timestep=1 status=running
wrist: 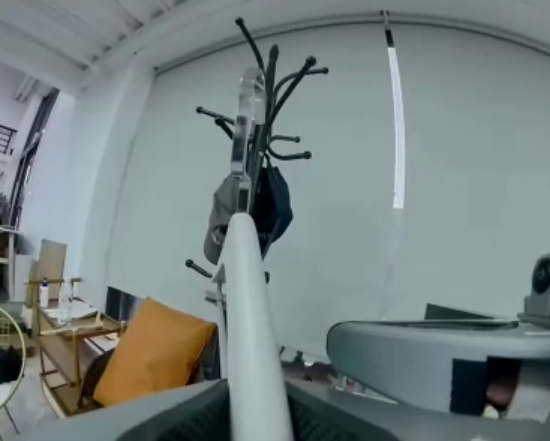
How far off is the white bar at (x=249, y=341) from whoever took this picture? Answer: approx. 0.08 metres
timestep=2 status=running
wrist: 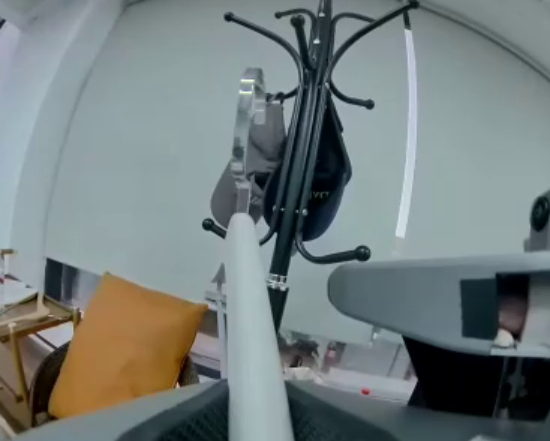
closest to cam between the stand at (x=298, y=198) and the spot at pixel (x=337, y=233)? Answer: the stand at (x=298, y=198)
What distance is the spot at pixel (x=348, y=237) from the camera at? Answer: approx. 0.83 metres
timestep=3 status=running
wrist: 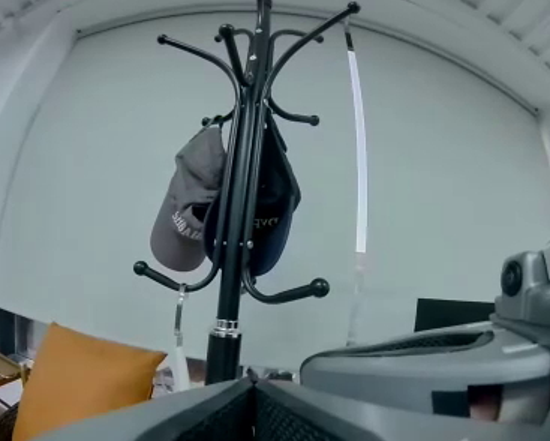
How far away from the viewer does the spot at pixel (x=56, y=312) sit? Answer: approx. 0.64 metres
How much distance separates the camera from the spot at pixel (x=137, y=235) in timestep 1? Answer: approx. 1.33 metres
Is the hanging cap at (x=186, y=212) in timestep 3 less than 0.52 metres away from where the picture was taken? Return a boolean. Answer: true
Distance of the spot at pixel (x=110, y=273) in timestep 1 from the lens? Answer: approx. 1.36 metres
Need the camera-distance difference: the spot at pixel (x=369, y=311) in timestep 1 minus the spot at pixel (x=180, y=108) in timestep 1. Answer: approx. -0.70 metres
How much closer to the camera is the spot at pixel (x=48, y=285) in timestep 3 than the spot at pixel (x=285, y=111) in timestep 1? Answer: 0.51 metres
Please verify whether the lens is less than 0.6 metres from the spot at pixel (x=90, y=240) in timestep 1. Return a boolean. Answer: false
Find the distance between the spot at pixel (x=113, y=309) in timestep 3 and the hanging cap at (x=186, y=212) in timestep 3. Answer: approx. 0.67 metres
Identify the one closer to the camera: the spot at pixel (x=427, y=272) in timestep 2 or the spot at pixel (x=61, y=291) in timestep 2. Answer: the spot at pixel (x=427, y=272) in timestep 2
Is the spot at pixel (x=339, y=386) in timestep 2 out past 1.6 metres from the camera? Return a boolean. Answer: false
